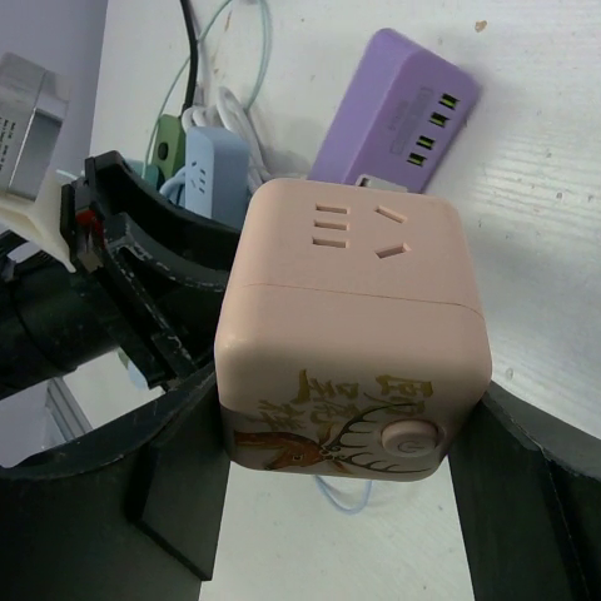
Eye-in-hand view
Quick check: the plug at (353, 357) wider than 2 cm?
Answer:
yes
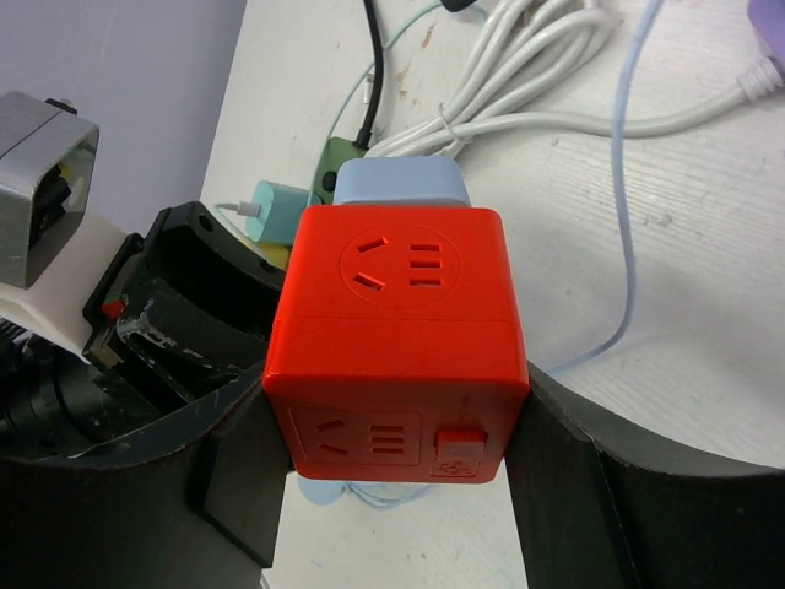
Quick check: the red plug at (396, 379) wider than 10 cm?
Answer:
no
